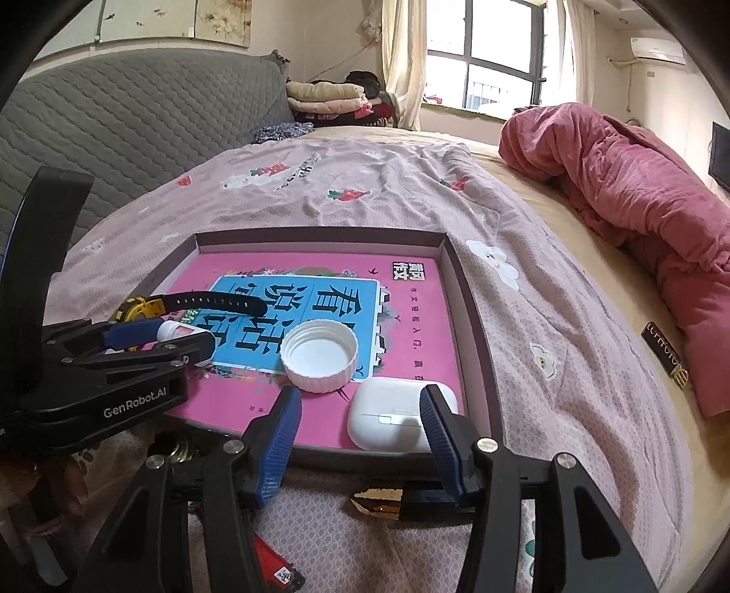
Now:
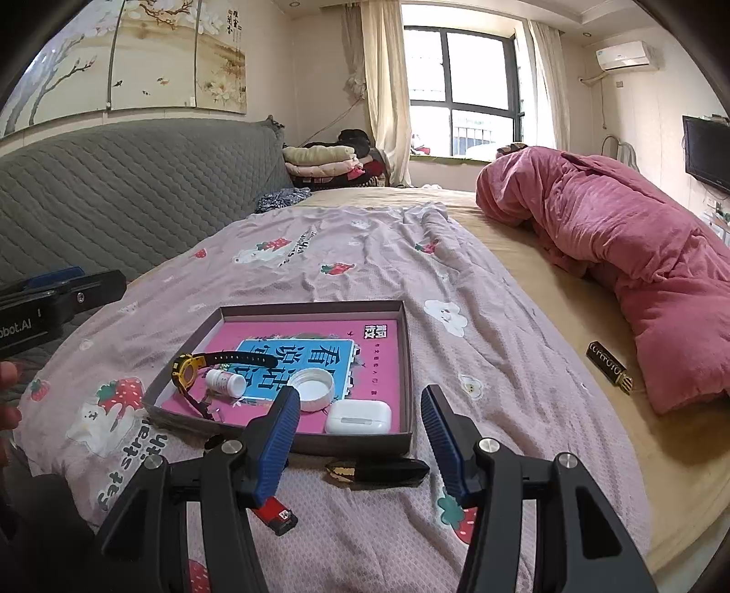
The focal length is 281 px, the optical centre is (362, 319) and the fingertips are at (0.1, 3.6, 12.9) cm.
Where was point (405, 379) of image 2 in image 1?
[468, 343]
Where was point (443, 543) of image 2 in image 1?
out of view
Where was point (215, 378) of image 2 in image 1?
[170, 333]
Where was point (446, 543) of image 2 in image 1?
out of view
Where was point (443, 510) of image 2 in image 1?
[532, 558]
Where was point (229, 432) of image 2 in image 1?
[184, 430]
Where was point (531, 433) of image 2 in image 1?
[614, 431]
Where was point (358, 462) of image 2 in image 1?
[402, 484]
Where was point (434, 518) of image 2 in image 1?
[521, 572]
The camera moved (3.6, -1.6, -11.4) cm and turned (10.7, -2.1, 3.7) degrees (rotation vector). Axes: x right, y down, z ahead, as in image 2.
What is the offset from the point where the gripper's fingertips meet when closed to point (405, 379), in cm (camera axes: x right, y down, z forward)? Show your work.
Match in image 1: (468, 343)
Lens distortion: small
With the camera's turn undone = (468, 343) rotated by (-10.7, 2.1, -3.7) degrees = (487, 390)
Shift in x = 487 - 405 = 82 px
Pixels from centre = 487 - 362 = 125 px
Depth = (focal length * move right - pixels from centre * move ahead) / shift = (281 * 3.6 - 125 * (-11.4)) / 82 = (1011.6 - (-1425)) / 82 = 2436.6 / 82 = 29.7 cm
Right of the camera: about 4.7 cm
Down from the camera: about 6.4 cm
Offset = (right, down, depth) - fingertips = (4.7, 6.4, 29.7) - (0.1, 3.6, 12.9) = (4.6, 2.8, 16.8) cm
Between the fingers? no
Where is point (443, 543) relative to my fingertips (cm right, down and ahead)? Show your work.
Match in image 1: out of view, so can't triangulate
Estimated depth: about 15.1 cm
Right of the camera: about 6.0 cm
Down from the camera: about 16.5 cm
Offset = (right, down, depth) - fingertips = (6.0, 16.5, 15.1) - (0.1, 3.6, 12.9) = (5.9, 12.9, 2.2) cm
Between the fingers? no
